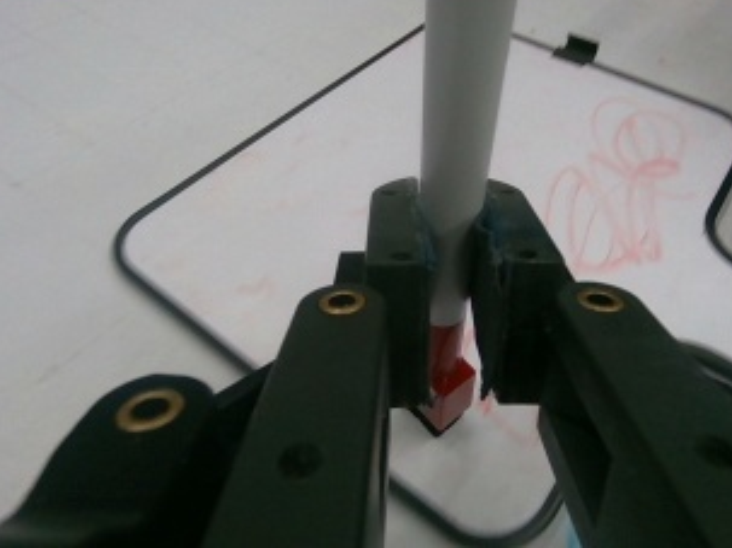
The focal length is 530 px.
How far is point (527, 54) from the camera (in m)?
0.252
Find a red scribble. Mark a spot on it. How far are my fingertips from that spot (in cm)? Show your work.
Where the fingertips would meet: at (438, 236), depth ≈ 10.8 cm
Red scribble: at (605, 191), depth ≈ 19.2 cm
Forward = object depth − fingertip depth = 19.2 − 10.8 = 8.4 cm
Right of the fingertips ≈ 6.5 cm
Down from the fingertips ≈ -2.0 cm
Straight-line distance = √(forward² + right² + down²) = √(8.4² + 6.5² + (-2.0)²) = 10.8 cm
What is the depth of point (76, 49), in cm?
25.4
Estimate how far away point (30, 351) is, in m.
0.151
